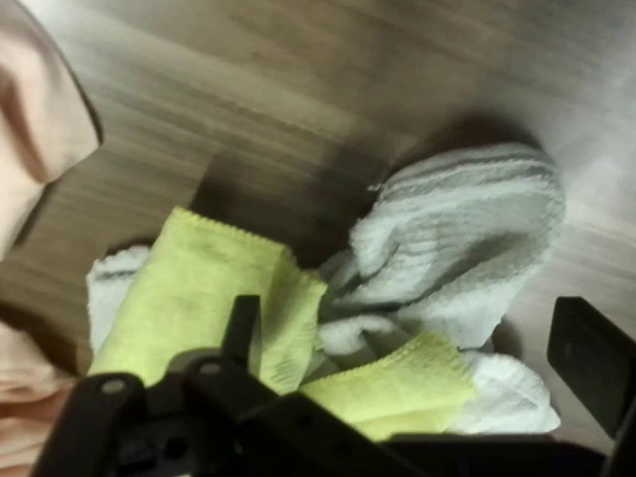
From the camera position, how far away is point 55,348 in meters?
0.259

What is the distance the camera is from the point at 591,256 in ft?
0.823

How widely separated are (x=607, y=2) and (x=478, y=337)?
5.38 inches

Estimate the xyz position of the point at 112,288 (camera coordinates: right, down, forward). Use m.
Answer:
(-0.083, 0.020, 0.217)

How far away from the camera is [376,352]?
223 millimetres

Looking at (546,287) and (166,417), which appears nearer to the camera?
(166,417)

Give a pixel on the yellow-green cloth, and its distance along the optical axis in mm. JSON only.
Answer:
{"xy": [185, 289], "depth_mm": 188}

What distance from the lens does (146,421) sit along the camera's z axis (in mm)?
107

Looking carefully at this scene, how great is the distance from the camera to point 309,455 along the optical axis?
0.083m

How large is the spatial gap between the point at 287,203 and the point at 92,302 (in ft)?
0.306

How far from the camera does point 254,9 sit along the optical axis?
0.176 meters

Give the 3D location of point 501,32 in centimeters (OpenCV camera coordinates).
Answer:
(6.3, -7.1, 18.8)

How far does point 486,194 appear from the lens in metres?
0.196

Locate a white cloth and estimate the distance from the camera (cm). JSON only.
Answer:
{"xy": [451, 245], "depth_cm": 20.9}

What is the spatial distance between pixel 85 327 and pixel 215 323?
0.319ft

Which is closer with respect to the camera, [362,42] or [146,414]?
[146,414]

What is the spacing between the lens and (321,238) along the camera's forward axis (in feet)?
0.758

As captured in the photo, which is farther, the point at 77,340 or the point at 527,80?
the point at 77,340

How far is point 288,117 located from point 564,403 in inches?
9.25
